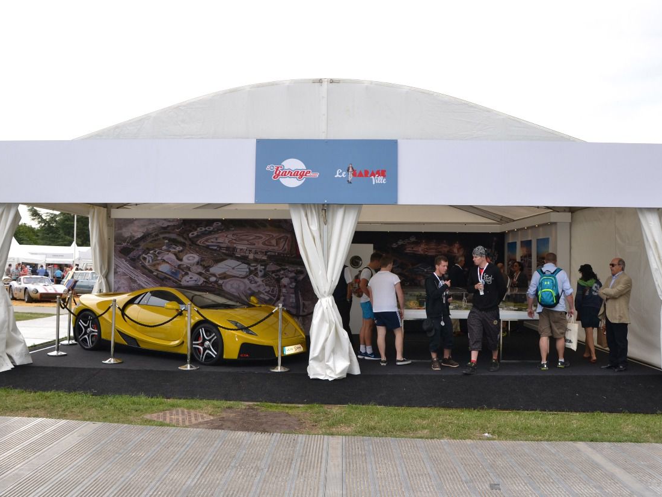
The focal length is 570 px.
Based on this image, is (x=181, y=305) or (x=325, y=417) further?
(x=181, y=305)

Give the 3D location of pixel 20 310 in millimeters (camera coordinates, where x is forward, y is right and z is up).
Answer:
(20704, -11133, -2209)

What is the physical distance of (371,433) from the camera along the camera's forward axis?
5883 millimetres

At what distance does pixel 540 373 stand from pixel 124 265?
8.49 m

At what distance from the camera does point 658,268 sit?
773 centimetres

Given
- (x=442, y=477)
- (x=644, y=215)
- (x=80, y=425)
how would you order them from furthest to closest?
1. (x=644, y=215)
2. (x=80, y=425)
3. (x=442, y=477)

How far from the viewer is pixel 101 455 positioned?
5106mm

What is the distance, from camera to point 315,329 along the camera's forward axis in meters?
7.72

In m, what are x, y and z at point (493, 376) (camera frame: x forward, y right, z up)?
(7.79, 2.23, -1.76)

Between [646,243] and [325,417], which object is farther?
[646,243]

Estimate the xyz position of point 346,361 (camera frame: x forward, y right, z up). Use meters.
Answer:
(7.73, 0.20, -1.53)

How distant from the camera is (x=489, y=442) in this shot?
220 inches

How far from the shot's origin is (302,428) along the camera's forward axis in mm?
6066

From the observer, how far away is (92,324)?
31.6ft

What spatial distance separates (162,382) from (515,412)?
454 centimetres

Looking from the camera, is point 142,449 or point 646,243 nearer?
point 142,449

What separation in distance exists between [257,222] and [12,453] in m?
7.32

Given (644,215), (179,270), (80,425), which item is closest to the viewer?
(80,425)

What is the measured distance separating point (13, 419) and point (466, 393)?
205 inches

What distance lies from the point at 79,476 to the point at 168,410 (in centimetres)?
206

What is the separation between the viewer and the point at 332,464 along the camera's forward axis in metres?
4.97

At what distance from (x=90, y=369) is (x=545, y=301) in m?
6.52

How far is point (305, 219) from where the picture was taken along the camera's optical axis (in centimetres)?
795
